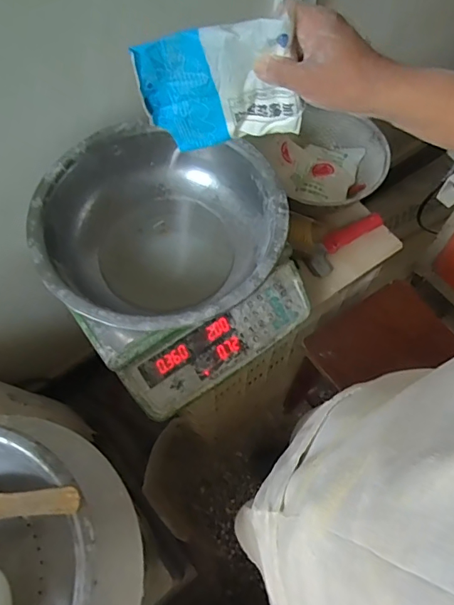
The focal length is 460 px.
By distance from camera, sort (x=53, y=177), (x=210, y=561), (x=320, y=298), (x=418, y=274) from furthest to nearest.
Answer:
(x=418, y=274) > (x=210, y=561) > (x=320, y=298) > (x=53, y=177)

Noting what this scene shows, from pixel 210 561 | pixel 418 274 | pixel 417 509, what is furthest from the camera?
pixel 418 274

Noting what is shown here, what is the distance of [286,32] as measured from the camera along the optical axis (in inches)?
14.71

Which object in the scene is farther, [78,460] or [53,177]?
[53,177]

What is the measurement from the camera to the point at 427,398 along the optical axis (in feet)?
0.96

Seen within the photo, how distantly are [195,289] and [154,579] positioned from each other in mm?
541

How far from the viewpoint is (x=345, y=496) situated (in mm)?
287

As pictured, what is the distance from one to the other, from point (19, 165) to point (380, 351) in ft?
2.48

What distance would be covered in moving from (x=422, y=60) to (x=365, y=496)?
2.12 metres

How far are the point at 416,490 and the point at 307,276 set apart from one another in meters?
0.61

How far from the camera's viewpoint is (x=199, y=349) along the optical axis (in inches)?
27.13

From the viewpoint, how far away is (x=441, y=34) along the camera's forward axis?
175.5 cm

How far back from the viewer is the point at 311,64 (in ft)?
1.26

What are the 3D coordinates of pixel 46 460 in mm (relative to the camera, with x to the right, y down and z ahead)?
(-185, 162, 472)

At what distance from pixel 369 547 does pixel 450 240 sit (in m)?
1.21

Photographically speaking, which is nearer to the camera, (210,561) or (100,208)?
(100,208)

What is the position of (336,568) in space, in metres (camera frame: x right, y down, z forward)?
(0.065, 0.157, 0.272)

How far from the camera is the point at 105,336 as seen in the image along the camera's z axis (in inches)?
25.40

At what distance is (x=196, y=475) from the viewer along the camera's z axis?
46.19 inches

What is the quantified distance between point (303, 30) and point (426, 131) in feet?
0.43

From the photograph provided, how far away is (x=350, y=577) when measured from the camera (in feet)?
0.83

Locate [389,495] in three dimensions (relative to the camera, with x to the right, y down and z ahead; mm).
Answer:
(84, 100, 238)

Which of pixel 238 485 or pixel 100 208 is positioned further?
pixel 238 485
